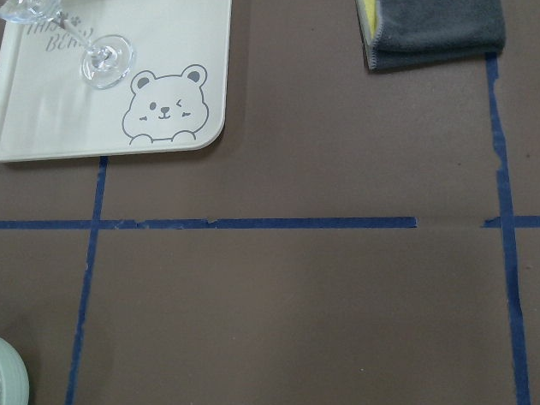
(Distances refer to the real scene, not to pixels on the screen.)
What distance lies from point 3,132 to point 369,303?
1.540 ft

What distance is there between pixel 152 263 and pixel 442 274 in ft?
0.891

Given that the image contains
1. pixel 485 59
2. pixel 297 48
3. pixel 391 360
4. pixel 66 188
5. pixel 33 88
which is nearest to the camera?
pixel 391 360

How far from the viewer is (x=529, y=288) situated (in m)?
0.316

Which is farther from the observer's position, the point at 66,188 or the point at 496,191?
the point at 66,188

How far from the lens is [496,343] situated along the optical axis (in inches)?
12.30

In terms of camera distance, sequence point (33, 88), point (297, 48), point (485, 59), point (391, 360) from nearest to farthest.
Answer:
1. point (391, 360)
2. point (485, 59)
3. point (297, 48)
4. point (33, 88)

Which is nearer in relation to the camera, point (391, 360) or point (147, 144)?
point (391, 360)

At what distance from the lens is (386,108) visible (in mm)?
379

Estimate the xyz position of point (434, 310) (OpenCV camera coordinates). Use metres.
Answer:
(0.136, 0.090, 0.329)

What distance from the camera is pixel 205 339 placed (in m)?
0.368

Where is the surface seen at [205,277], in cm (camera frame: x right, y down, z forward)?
(-6.2, 7.3, 38.2)

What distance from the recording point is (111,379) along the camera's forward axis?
380 mm

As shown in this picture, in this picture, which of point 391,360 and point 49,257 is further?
point 49,257

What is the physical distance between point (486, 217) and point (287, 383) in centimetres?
22.2

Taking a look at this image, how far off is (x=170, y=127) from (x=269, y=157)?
4.64 inches

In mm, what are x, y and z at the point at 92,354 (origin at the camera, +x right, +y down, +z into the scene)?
(-175, 150, 391)

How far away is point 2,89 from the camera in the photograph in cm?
49.7

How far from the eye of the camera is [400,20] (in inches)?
14.91

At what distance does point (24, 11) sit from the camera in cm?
35.6

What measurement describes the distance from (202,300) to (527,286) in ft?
0.916

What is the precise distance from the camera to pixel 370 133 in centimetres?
37.7

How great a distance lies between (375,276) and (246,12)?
1.042ft
